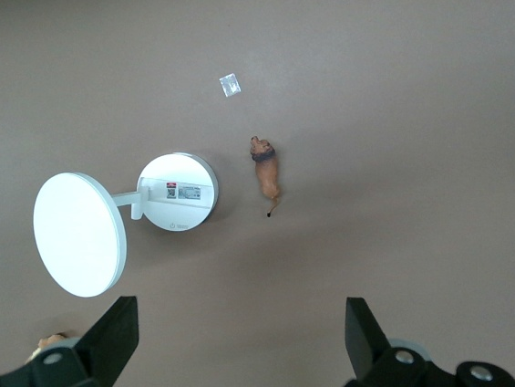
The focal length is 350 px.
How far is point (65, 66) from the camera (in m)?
0.54
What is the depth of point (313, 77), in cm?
53.0
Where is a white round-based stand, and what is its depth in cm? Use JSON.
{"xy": [78, 227], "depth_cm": 32.1}
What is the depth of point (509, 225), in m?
0.55
